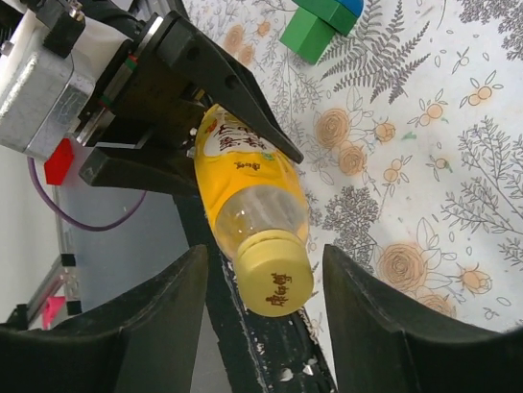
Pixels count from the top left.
**Question:** Looking at the image, how far left or right of the fingertips is the bottle?
**Answer:** left by 0.5 centimetres

**Question:** Give me the depth of the bottle.
(A) 17.2 centimetres
(B) 37.1 centimetres
**Answer:** (A)

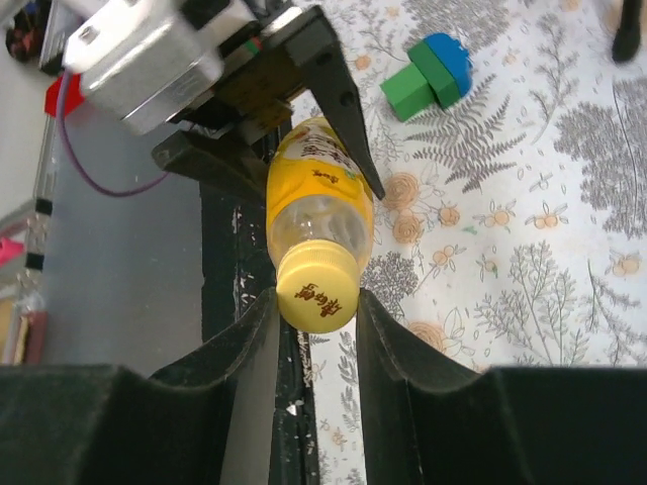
**Question:** Give me the depth of the bottle.
(A) 17.4 centimetres
(B) 26.2 centimetres
(C) 11.6 centimetres
**Answer:** (A)

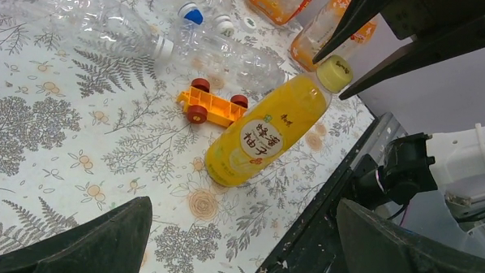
**Question:** Give me the depth of the toy car.
(A) 21.9 centimetres
(B) 160.8 centimetres
(C) 82.7 centimetres
(D) 42.5 centimetres
**Answer:** (D)

